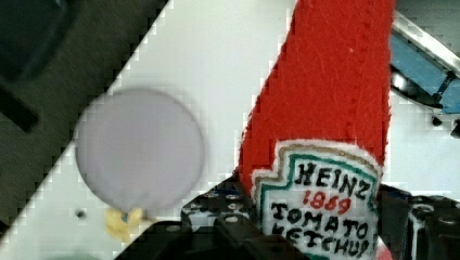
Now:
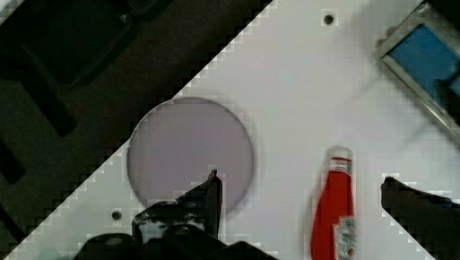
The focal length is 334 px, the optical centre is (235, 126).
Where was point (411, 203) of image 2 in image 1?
on the gripper
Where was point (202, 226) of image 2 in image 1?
on the gripper
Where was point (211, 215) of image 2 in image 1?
on the gripper
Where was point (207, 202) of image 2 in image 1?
on the gripper
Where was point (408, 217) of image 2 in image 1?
on the gripper
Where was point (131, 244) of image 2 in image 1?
on the gripper
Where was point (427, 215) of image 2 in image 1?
on the gripper
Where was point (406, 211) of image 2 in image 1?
on the gripper
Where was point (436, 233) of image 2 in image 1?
on the gripper
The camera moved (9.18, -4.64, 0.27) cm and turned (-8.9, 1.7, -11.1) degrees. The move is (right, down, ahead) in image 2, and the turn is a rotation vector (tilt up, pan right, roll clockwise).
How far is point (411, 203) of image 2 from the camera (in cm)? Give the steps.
Match in image 1: it moves with the camera, so can't triangulate
Depth by eye ~ 14.5 cm
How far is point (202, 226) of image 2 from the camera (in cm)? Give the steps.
Match in image 1: it moves with the camera, so can't triangulate
Depth by eye ~ 10.8 cm
